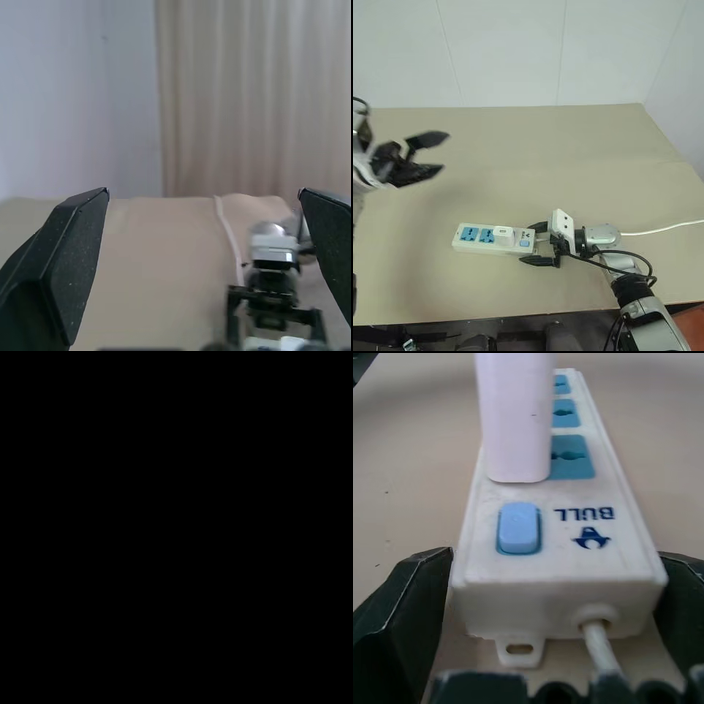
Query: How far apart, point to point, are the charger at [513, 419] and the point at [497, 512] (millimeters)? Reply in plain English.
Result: Roughly 30 millimeters.
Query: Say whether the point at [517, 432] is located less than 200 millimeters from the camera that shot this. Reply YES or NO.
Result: YES
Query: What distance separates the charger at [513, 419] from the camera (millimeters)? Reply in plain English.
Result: 89 millimeters or so.
